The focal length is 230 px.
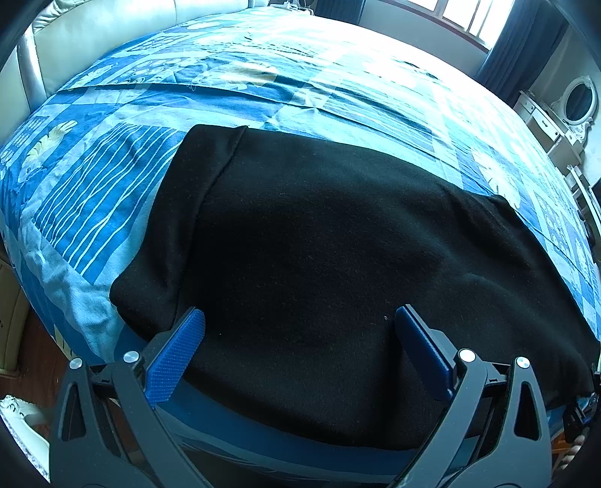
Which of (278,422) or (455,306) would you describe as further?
(455,306)

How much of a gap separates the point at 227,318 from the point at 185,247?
1.62 inches

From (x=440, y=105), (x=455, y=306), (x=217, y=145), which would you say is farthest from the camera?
(x=440, y=105)

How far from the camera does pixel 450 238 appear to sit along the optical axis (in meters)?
0.137

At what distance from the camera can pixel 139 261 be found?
101 millimetres

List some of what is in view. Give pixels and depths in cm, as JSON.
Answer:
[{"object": "pants", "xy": [319, 240], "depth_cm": 11.2}, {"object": "blue patterned bedcover", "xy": [113, 180], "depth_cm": 15.0}]

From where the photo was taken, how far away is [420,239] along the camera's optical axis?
0.124 m

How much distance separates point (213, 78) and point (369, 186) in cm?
29.3

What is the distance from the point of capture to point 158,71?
0.271 m

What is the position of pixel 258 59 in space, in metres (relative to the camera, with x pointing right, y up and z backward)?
(-0.074, 0.328, -0.312)

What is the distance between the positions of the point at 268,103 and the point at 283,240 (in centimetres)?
19.9

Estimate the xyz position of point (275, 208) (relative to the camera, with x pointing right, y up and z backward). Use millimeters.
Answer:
(-13, 18, -115)

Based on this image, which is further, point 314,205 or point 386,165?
point 386,165

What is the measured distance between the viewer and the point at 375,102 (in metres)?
0.269

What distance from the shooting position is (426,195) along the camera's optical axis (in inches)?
5.63

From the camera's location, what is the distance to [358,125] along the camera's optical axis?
22.6 cm

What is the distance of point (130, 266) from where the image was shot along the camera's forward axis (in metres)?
0.099

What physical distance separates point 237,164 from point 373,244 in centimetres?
9.2
